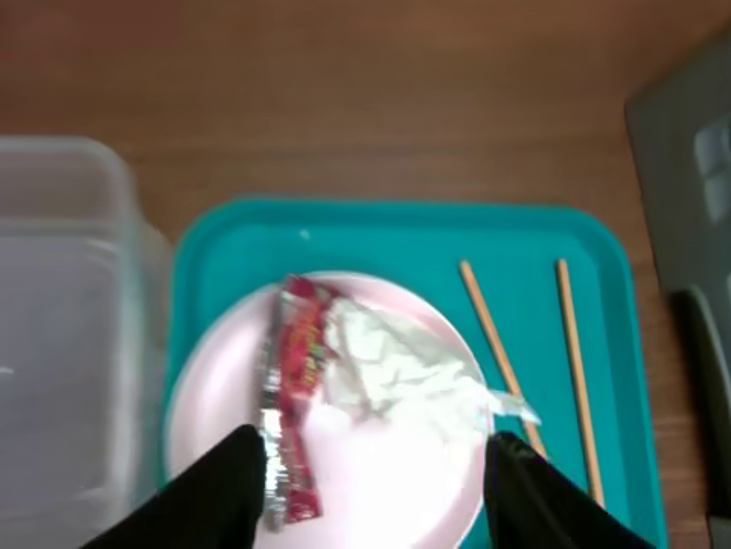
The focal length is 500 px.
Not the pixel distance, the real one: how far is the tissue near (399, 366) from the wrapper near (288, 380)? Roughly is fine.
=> 7 cm
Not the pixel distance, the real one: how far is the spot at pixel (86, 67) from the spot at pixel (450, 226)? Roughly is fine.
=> 28 cm
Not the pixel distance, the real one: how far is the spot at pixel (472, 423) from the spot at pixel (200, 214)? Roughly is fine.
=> 22 cm
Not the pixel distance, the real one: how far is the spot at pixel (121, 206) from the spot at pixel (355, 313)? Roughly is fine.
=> 14 cm
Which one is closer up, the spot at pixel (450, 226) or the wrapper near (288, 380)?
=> the wrapper near (288, 380)
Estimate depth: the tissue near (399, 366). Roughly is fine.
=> 30 cm
